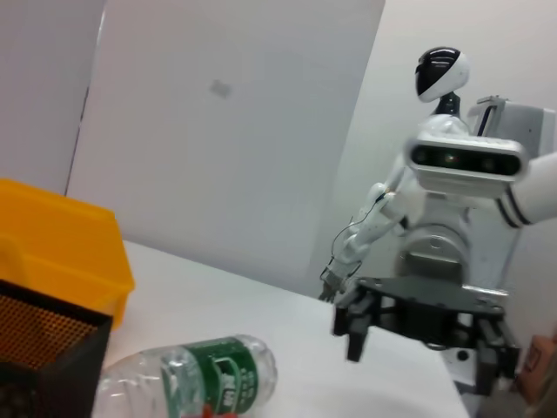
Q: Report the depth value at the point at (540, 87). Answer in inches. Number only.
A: 98.1
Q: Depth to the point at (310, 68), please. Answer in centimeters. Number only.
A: 78.6
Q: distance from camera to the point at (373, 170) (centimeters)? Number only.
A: 247.8
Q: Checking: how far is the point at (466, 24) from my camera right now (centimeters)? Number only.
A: 244.9
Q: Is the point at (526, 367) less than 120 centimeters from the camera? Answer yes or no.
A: No
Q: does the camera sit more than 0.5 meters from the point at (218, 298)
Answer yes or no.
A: Yes
